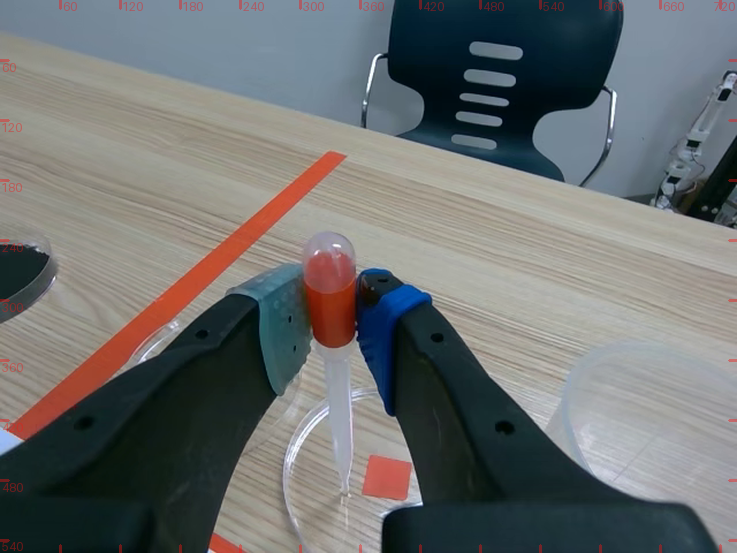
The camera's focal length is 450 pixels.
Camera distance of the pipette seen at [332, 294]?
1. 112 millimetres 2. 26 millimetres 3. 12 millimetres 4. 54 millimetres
1
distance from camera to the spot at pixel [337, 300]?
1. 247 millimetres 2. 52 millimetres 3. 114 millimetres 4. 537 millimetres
3
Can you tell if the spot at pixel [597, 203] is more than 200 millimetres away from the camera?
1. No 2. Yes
2
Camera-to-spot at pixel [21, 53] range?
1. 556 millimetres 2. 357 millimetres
1
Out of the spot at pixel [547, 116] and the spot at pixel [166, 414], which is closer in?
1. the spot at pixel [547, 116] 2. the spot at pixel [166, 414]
2
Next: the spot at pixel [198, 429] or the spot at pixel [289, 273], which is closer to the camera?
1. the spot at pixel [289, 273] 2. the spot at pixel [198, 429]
2
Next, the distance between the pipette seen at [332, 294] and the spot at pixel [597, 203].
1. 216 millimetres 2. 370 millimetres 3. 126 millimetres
2
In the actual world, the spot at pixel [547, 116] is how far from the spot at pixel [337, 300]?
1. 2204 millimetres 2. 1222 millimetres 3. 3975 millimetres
2
